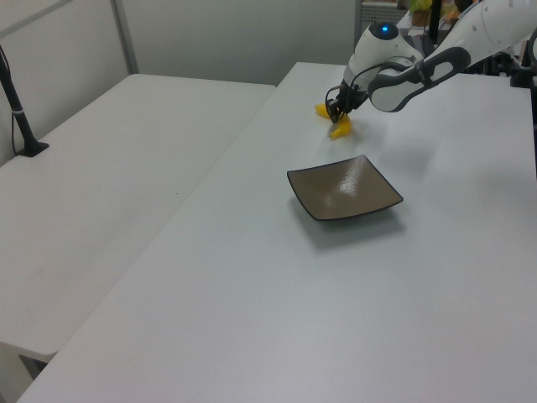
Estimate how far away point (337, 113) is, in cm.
148.5
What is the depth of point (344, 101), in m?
1.434
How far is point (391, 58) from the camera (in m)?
1.255
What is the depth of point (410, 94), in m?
1.184
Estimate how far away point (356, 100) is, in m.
1.405
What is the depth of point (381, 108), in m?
1.242
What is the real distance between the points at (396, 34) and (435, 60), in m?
0.160
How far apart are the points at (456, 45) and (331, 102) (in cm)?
42.2
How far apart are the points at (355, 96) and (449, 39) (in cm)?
33.9
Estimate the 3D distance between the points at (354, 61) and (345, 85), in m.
0.092
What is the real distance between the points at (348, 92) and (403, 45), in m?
0.205
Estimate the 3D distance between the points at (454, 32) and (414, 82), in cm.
13.2
